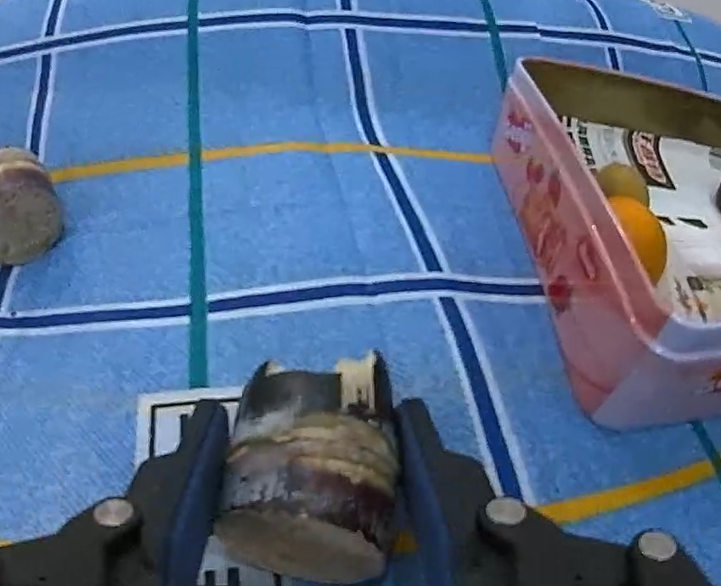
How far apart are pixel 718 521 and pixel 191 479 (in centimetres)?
15.1

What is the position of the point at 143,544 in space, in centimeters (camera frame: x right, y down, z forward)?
(-3.3, 4.0, 7.0)

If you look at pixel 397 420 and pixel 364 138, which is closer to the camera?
pixel 397 420

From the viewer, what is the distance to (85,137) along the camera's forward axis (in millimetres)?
205

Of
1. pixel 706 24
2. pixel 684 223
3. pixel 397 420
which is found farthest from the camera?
pixel 706 24

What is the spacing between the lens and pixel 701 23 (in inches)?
10.94

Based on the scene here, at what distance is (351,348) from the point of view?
0.499 ft

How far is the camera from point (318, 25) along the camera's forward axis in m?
0.23

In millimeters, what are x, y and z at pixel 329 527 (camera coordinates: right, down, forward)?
(-5, 43, 88)

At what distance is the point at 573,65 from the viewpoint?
0.21m

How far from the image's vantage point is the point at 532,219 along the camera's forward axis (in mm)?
189

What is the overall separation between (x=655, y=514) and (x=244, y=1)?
0.911ft

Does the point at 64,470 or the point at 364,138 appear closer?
the point at 64,470

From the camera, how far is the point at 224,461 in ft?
0.34

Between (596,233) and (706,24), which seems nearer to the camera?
(596,233)

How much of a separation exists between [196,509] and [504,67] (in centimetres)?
25.0

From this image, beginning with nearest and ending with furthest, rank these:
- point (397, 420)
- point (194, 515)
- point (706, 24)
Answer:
point (194, 515) < point (397, 420) < point (706, 24)

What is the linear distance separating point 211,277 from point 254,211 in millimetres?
35

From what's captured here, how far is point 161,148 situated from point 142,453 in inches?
5.39

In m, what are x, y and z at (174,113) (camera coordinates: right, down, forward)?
(-0.083, -0.082, 0.216)

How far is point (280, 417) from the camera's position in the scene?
10.3cm

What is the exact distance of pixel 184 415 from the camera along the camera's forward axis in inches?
5.28

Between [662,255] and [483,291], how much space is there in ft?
0.22
